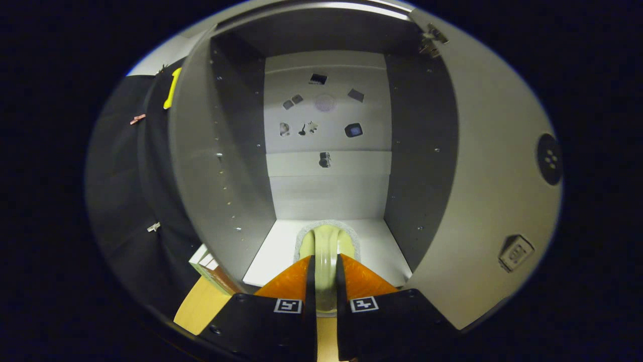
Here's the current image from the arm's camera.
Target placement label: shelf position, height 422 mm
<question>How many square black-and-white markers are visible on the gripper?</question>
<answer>Two markers</answer>
<question>How far away does the grey cabinet at 225,166 sit from the point where this was shot? Roughly is fine.</question>
<answer>250 mm, roughly.</answer>
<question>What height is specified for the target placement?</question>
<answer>The specified height for the target placement is 422 mm.</answer>
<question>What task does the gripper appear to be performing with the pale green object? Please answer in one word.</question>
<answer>Grasping</answer>
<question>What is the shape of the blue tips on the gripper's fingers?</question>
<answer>The tips are orange, and roughly triangular.</answer>
